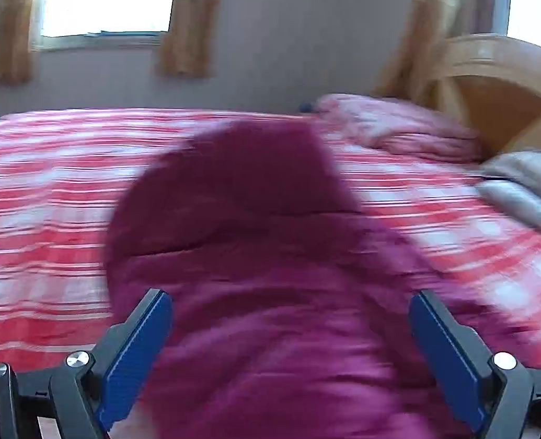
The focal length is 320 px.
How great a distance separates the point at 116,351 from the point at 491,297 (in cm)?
41.8

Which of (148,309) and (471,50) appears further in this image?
(471,50)

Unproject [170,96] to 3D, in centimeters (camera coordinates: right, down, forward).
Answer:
(-67.1, -80.3, 195.7)

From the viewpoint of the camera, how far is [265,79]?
2072 millimetres

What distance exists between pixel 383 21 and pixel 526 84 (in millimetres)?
1199

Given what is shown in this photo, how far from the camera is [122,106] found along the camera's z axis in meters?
1.888

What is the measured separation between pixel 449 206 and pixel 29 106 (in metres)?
2.396

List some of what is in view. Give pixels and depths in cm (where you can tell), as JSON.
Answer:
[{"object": "folded pink quilt", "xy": [395, 126], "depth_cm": 97.9}, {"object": "magenta puffer jacket", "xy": [275, 313]}]

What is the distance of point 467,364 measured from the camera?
0.224 ft

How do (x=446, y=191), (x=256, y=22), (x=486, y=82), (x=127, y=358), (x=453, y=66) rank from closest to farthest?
(x=127, y=358), (x=446, y=191), (x=486, y=82), (x=453, y=66), (x=256, y=22)

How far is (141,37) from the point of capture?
5.700ft

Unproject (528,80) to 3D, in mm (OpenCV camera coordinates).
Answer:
(916, -489, 794)

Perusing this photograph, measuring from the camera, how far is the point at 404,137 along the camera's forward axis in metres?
0.966

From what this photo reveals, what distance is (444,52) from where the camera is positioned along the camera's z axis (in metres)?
1.165

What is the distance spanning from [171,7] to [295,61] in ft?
3.088

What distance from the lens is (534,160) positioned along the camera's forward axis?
2.115ft

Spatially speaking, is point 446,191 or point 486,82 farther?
point 486,82

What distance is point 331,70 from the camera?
85.32 inches
